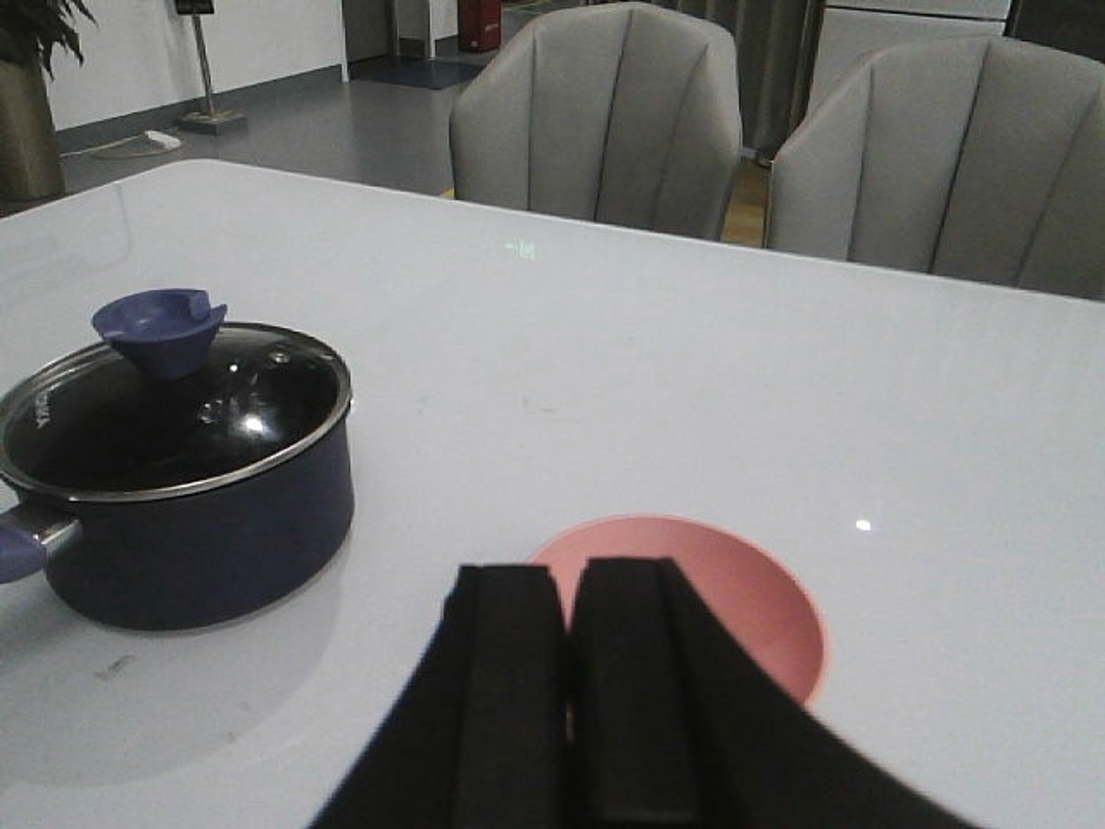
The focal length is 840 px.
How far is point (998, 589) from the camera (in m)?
0.453
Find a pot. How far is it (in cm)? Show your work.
Position in the image: (185, 513)
Edges: (176, 291), (176, 627)
Span in the image = 627 − 291 = 336 px
Real span ≈ 16.4 cm
Depth = focal length × real span / span in the image = 840 × 16.4 / 336 = 41.0 cm
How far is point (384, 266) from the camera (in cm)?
81.9
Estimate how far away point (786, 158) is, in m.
1.113
